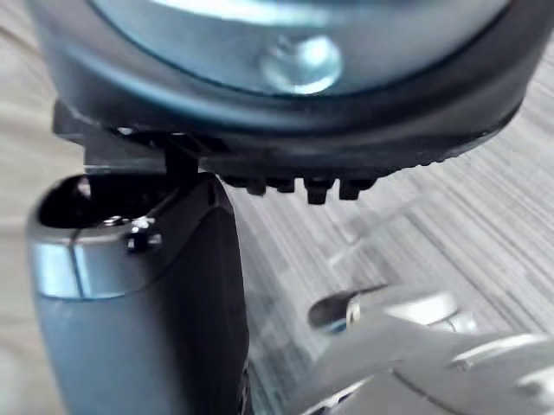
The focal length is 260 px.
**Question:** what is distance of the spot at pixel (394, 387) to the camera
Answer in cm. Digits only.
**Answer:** 11.4

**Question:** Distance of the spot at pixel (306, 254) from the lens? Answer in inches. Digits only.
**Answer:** 23.2

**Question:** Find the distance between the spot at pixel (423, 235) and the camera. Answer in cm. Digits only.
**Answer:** 53.2

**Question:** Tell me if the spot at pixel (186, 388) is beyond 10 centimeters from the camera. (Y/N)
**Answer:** N

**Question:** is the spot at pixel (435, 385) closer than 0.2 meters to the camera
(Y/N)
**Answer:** Y

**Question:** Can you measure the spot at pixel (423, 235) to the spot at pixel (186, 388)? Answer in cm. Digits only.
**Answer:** 56.5

